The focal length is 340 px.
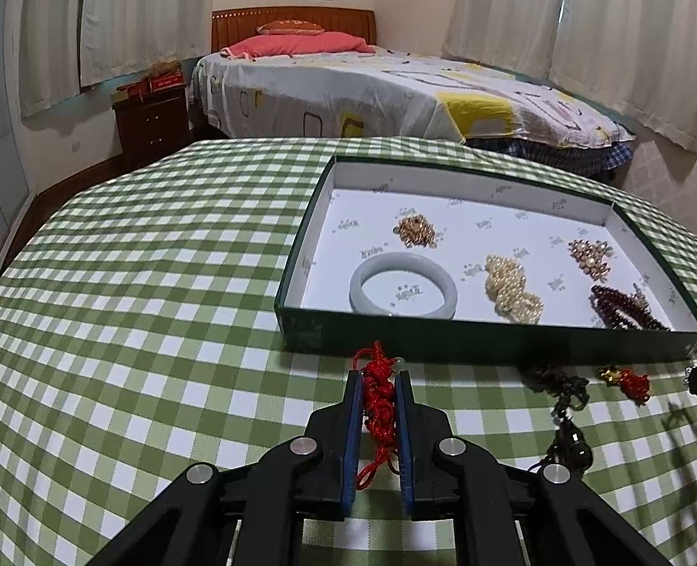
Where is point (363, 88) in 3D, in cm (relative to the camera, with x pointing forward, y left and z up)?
(62.8, -2.3, 41.2)

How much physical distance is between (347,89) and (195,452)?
740 mm

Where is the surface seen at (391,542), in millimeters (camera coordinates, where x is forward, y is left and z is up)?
(108, -15, -107)

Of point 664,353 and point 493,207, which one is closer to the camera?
point 664,353

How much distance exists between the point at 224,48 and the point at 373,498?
2.408 m

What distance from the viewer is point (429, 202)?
0.317 m

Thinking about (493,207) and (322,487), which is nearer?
(322,487)

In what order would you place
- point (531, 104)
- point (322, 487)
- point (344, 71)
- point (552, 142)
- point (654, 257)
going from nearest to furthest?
point (322, 487)
point (654, 257)
point (344, 71)
point (552, 142)
point (531, 104)

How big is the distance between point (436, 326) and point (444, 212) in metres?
0.177

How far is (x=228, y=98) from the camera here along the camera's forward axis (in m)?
1.309

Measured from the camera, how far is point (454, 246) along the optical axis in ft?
0.857

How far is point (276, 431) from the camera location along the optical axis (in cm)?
14.8

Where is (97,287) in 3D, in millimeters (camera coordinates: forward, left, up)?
(222, 209, -1)

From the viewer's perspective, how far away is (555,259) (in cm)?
25.7

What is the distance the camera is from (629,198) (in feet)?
1.552

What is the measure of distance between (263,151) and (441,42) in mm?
2221

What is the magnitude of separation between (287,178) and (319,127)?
0.521 m

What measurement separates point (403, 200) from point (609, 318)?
21.5 centimetres

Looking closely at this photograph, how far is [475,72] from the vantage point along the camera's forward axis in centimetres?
126.2

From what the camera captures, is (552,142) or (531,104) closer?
(552,142)

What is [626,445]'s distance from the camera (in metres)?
0.127

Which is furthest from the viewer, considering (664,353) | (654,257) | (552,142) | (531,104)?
(531,104)

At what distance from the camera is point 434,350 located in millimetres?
172
